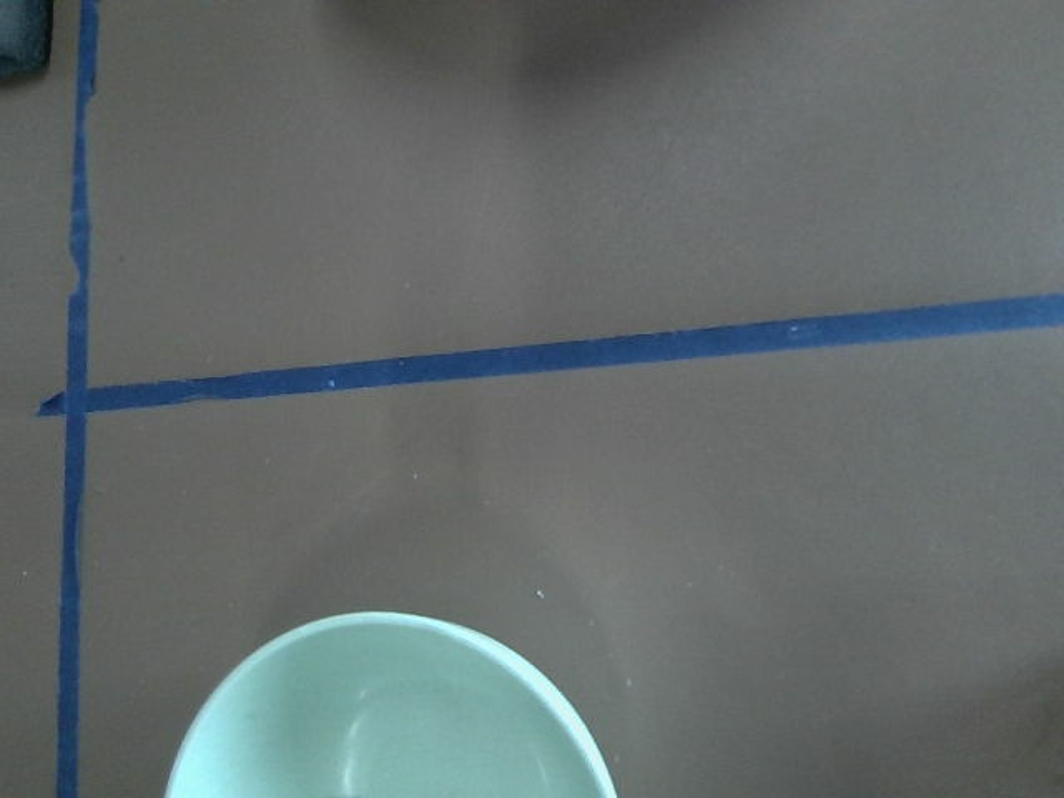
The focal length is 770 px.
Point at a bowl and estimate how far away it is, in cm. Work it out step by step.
Location: (363, 705)
Opposite edges: (205, 704), (571, 704)
Size in the image = 571 − 205 = 366 px
Real size ≈ 11.4 cm
Depth = focal length × real size ÷ size in the image = 770 × 11.4 ÷ 366 = 24.0 cm
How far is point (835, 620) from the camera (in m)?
0.24
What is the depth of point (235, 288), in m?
0.30
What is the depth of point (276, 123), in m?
0.30
